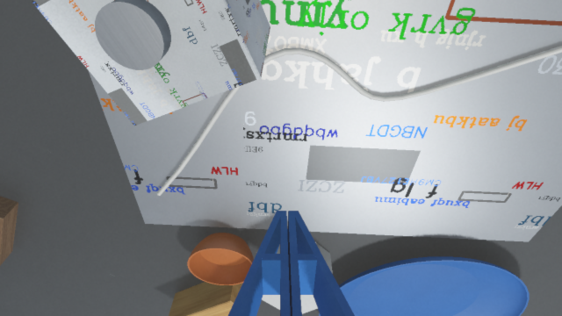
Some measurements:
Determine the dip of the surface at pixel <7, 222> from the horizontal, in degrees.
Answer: Approx. 90°
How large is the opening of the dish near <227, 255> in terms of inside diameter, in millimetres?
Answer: Approx. 63 millimetres
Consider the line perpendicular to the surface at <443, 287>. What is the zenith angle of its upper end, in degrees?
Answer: Approx. 0°
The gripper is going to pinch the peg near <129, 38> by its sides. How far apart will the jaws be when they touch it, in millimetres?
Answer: Approx. 23 millimetres
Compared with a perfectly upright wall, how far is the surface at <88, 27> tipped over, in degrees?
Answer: Approx. 90°
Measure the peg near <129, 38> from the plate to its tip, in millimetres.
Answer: Approx. 9 millimetres
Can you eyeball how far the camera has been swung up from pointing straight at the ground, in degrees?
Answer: Approx. 39°
